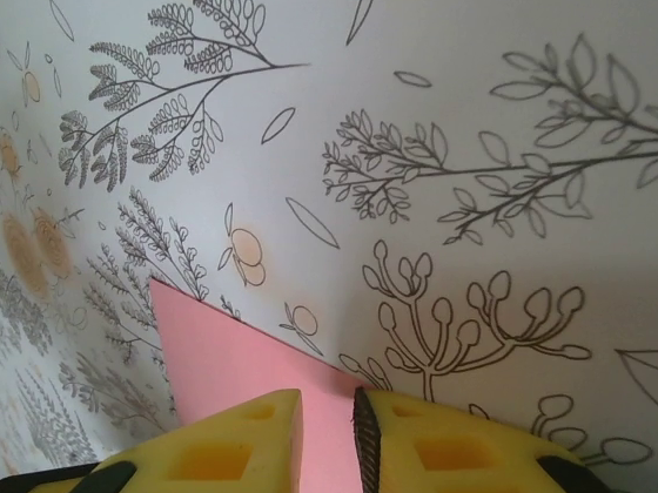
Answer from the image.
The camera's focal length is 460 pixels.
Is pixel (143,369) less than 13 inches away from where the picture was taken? Yep.
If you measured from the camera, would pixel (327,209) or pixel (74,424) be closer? Pixel (327,209).
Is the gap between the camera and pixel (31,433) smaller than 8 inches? Nope.
